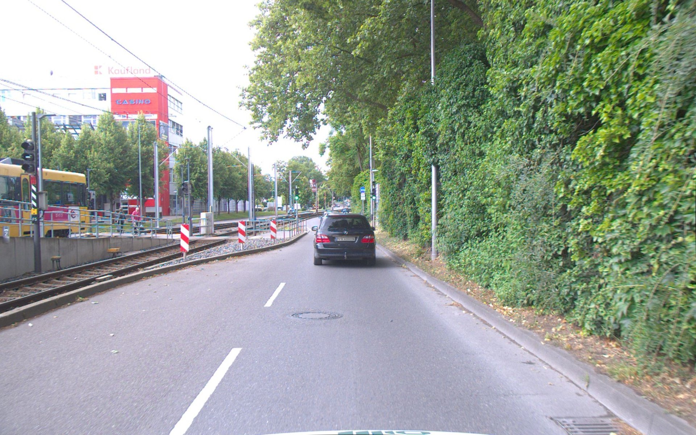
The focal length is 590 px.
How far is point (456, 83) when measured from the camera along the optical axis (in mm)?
12138

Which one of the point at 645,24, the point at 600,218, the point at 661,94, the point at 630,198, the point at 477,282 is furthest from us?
the point at 477,282

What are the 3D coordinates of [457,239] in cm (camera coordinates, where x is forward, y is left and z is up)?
(1302, -231, -55)

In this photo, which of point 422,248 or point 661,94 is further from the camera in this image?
point 422,248

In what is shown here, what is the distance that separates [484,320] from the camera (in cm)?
839

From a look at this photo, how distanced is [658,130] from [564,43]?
4.45 ft

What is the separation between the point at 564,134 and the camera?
248 inches

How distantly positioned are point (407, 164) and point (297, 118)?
937 centimetres

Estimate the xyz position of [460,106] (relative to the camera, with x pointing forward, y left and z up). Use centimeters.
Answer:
(1222, -222, 213)

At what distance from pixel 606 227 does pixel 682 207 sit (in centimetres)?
107

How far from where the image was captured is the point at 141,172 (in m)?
70.6

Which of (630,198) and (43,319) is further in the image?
(43,319)

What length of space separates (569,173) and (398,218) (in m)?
19.7

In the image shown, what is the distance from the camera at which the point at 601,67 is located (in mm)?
5187

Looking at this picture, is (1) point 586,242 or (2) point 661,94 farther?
(1) point 586,242

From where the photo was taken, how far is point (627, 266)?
5.31 m

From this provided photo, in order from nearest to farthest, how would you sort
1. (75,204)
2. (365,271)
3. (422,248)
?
(365,271), (422,248), (75,204)

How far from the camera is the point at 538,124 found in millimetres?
6691

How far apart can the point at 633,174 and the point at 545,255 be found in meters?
2.34

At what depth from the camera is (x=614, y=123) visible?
19.5 ft

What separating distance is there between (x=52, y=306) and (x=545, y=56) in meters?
7.81

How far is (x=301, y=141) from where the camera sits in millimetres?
27158

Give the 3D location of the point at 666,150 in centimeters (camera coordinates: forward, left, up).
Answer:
(460, -246, 47)
